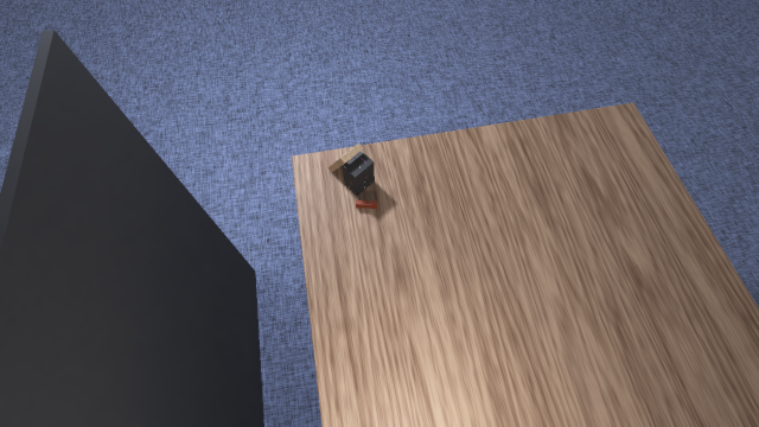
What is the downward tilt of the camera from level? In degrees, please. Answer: about 63°
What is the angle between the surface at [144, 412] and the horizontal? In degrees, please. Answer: about 90°
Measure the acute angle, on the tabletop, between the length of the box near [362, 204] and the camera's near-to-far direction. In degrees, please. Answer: about 88°
